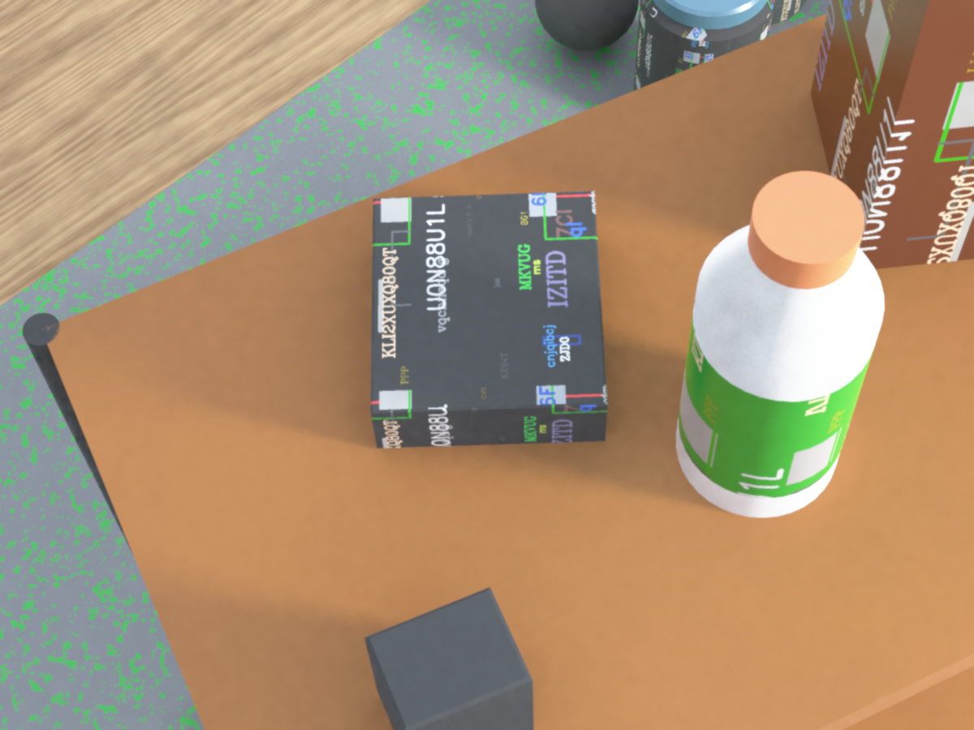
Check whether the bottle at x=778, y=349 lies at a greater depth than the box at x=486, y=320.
no
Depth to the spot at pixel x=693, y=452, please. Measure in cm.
58.1 centimetres
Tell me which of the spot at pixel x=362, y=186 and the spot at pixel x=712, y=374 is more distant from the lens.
the spot at pixel x=362, y=186
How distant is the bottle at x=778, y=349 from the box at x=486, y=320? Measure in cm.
12.6 centimetres
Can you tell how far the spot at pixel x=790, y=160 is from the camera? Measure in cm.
66.2 centimetres
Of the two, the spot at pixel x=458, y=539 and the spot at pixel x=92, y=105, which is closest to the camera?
the spot at pixel x=458, y=539
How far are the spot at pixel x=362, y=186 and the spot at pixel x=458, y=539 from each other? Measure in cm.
57.0 centimetres
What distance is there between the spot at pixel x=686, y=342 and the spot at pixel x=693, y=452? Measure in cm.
5.8 centimetres
